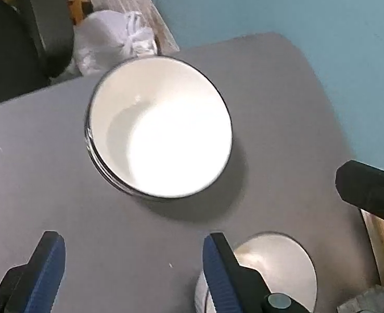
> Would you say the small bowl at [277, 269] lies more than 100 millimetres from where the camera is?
Yes.
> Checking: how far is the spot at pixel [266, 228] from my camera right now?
Approximately 320 millimetres.
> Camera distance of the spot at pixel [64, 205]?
Approximately 261 millimetres.
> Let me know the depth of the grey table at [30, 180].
Approximately 256 millimetres.
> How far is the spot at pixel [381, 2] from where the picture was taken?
Approximately 267 millimetres.
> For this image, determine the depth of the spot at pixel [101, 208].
Approximately 272 millimetres.
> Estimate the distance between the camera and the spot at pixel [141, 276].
Approximately 268 millimetres.
